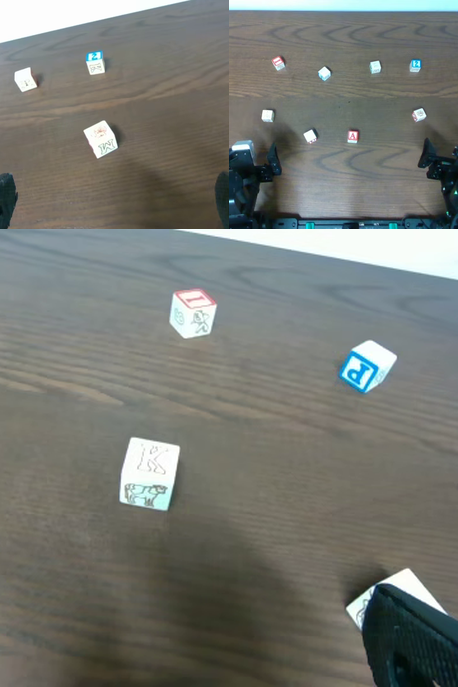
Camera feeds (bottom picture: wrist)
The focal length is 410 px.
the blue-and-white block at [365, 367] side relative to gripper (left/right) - right
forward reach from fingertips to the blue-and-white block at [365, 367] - 0.276 meters
